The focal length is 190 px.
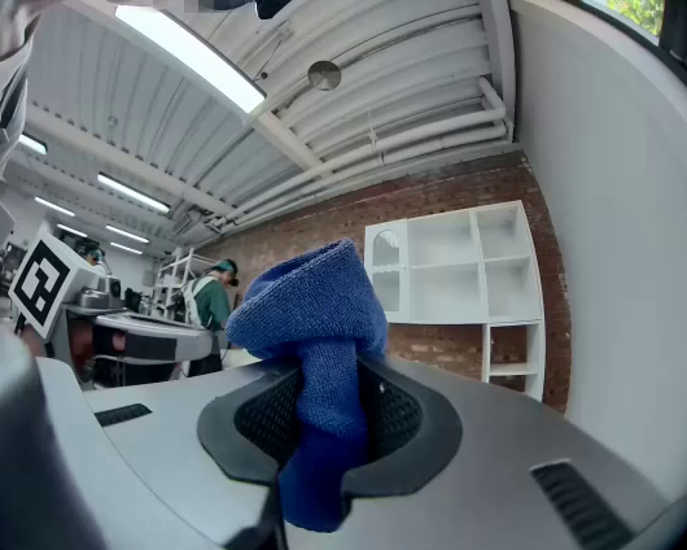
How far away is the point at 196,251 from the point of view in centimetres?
403.3

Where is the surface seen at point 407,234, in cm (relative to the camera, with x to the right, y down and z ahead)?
(39.7, -24.7, 116.1)

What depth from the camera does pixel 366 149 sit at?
52.16 inches

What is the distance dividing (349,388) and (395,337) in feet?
4.55

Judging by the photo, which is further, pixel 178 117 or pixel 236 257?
pixel 236 257

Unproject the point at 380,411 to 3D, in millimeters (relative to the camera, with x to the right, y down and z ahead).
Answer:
(18, 64, 83)

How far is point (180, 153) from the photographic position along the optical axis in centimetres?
171.3

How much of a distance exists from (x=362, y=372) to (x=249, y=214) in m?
2.80

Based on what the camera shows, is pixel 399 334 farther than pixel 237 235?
No

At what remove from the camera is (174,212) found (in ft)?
10.20

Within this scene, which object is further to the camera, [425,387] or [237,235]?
[237,235]

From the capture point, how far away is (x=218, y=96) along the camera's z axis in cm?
86.5

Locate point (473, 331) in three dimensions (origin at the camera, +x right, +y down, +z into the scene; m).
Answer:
(0.818, 0.366, 1.107)

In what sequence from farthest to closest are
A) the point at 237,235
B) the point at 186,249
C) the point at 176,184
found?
1. the point at 186,249
2. the point at 237,235
3. the point at 176,184

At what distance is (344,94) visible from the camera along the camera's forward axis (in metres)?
1.17

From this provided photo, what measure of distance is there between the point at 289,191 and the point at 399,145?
1.25 meters

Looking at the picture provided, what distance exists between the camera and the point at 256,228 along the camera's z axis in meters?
2.75

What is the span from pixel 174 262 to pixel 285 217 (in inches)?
101.85

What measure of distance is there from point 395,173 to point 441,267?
1.03 meters

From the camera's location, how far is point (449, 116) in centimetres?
123.6

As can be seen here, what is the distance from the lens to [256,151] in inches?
71.17

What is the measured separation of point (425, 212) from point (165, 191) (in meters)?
3.86

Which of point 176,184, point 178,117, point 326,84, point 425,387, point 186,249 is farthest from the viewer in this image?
point 186,249
